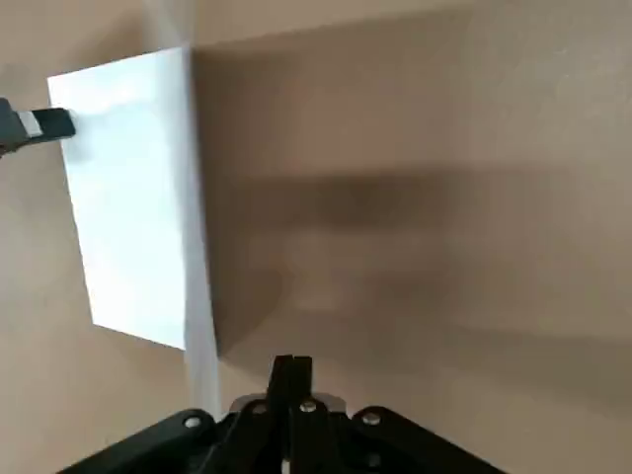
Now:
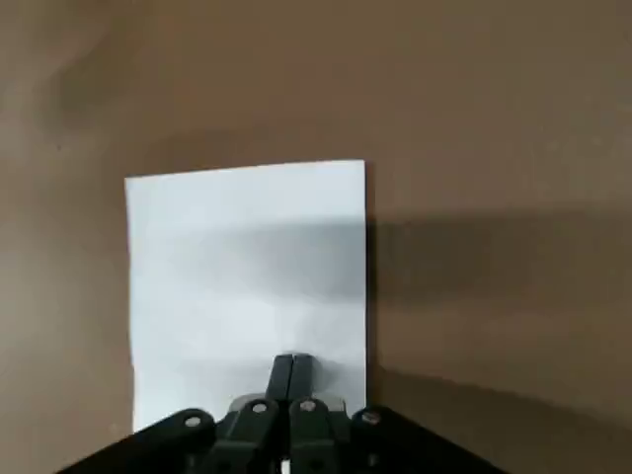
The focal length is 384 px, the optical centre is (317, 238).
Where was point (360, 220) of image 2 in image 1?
[182, 85]
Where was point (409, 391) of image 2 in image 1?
[218, 189]
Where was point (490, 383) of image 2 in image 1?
[253, 173]
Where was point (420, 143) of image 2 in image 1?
[210, 31]
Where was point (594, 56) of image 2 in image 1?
out of view
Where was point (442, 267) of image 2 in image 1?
[226, 108]
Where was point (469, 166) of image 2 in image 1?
[235, 44]
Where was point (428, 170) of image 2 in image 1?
[215, 48]
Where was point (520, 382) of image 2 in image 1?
[266, 169]
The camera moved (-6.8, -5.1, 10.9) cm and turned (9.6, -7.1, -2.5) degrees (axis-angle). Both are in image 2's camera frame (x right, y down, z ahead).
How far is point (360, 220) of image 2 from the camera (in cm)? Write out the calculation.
Same point in image 1: (182, 85)
Lens distortion: small
Without the rotation = (182, 85) rotated by (-9.6, 7.1, 2.5) degrees = (244, 155)
Shift in x = 244 - 360 = -116 px
Pixels from centre = 244 - 317 = -73 px
Depth = (focal length * move right - pixels from centre * move ahead) / shift = (384 * (-6.8) - (-73) * 10.9) / (-116) = (-2611.2 - (-795.7)) / (-116) = -1815.5 / (-116) = 15.7 cm
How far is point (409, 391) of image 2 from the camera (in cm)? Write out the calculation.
Same point in image 1: (218, 189)
Lens distortion: small
Without the rotation = (218, 189) rotated by (-9.6, 7.1, 2.5) degrees = (269, 251)
Shift in x = 269 - 409 = -140 px
Pixels from centre = 269 - 317 = -48 px
Depth = (focal length * move right - pixels from centre * move ahead) / shift = (384 * (-6.8) - (-48) * 10.9) / (-140) = (-2611.2 - (-523.2)) / (-140) = -2088 / (-140) = 14.9 cm
